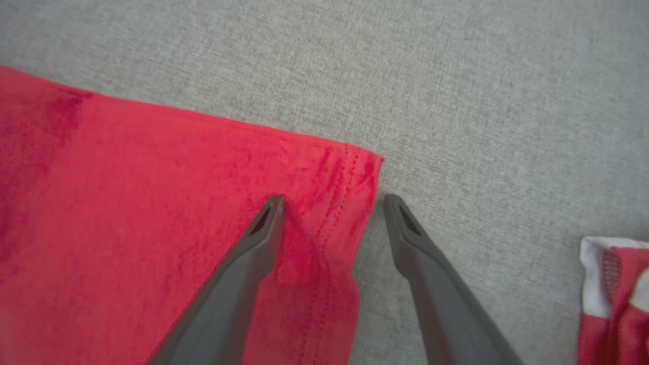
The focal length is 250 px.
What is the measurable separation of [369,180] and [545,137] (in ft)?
0.290

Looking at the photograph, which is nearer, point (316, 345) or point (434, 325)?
point (434, 325)

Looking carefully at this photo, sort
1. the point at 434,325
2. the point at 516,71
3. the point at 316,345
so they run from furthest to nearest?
the point at 516,71 → the point at 316,345 → the point at 434,325

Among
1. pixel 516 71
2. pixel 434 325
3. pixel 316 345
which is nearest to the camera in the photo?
pixel 434 325

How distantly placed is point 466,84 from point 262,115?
9.3 centimetres

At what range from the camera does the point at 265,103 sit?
105 millimetres

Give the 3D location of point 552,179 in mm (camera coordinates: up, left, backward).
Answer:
(1, -105, -111)

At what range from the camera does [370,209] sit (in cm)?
10.0

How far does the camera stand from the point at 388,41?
115 millimetres

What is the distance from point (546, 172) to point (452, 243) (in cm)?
5.7

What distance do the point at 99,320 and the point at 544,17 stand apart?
248 mm

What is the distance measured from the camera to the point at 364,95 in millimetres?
109

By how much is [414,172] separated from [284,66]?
0.237 ft

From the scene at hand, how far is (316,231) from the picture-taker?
0.098m

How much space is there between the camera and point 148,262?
9.3cm

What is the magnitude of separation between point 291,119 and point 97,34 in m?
0.095

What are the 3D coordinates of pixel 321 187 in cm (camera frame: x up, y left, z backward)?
(-0.3, 0.1, -10.1)

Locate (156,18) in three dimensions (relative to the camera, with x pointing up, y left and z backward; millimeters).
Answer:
(72, 74, -107)

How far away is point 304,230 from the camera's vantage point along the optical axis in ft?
0.322

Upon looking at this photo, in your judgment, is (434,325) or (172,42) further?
(172,42)

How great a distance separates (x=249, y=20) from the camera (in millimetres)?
111

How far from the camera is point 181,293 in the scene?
0.092 metres
